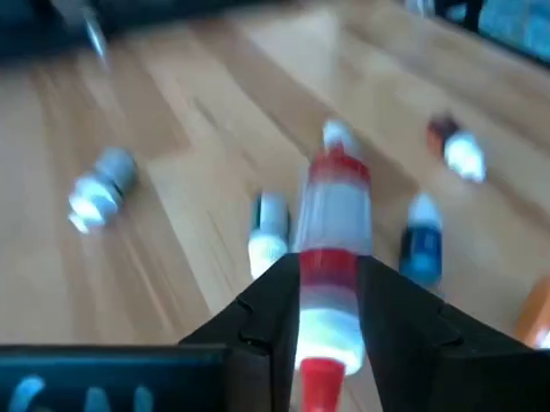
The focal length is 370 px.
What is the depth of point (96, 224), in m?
0.20
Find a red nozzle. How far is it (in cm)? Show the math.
Location: (322, 371)
Opposite edges: (303, 385), (340, 385)
Size in the image = 340 - 303 = 37 px
Physical size ~ 1.0 cm
Distance = focal length * physical size / size in the image = 370 * 1.0 / 37 = 10.0 cm
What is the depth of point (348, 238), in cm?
12.1
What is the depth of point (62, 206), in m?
0.21
